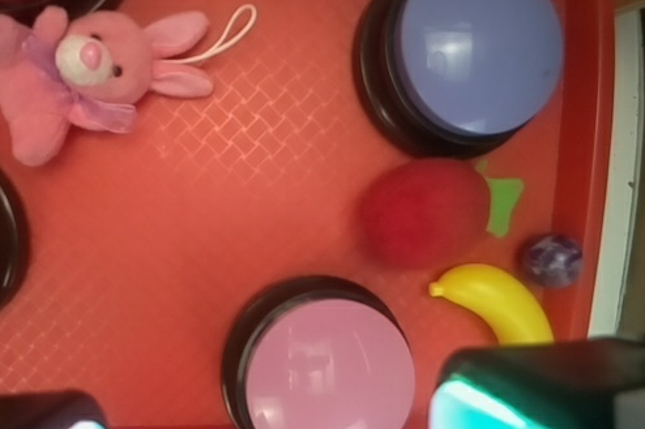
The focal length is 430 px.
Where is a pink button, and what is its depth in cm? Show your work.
Location: (325, 381)
Opposite edges: (222, 373), (414, 373)
Span in pixels = 414 − 222 = 192 px
True span ≈ 8.0 cm
Depth = focal length × true span / span in pixels = 430 × 8.0 / 192 = 17.9 cm
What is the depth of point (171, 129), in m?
0.182
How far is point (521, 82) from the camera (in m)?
0.164
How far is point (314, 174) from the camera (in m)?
0.193
